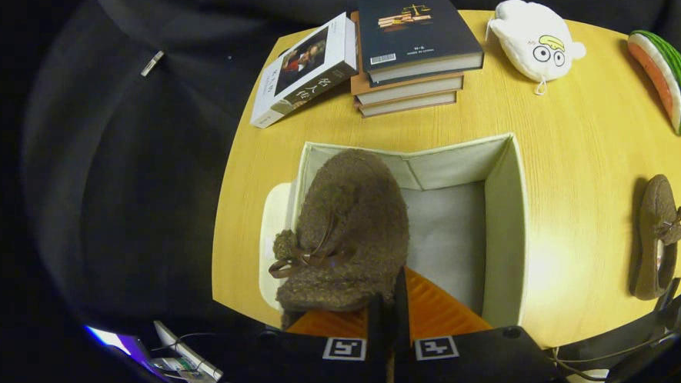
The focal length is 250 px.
dist the cream fabric storage box @ 505,214 to the leaning book @ 303,72? Roughly is fine. Reply in plain English.
Estimated: 0.40 m.
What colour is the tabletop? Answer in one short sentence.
The tabletop is yellow, like light wood.
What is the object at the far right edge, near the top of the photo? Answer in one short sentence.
It is a toy that looks like a slice of watermelon.
I want to know how far the spot at 411,200 is from the camera. Roughly is fine. Reply in plain English.
0.36 m, roughly.
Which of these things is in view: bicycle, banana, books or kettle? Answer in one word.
Books
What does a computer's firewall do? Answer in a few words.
Blocks unwanted network traffic
